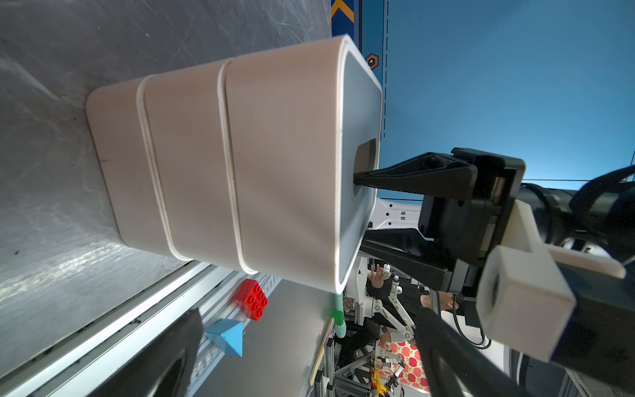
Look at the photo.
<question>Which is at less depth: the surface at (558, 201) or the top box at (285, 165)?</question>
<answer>the top box at (285, 165)</answer>
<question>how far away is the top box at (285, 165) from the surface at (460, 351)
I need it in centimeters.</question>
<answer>roughly 9.5 centimetres</answer>
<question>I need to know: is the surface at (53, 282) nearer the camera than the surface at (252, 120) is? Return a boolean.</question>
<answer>false</answer>
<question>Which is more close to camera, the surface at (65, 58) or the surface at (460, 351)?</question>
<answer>the surface at (460, 351)</answer>
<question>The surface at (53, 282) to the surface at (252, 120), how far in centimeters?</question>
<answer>roughly 16.8 centimetres</answer>
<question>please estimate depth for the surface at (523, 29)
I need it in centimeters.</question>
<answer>roughly 56.5 centimetres</answer>
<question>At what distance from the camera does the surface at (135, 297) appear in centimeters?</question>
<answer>roughly 19.4 centimetres</answer>
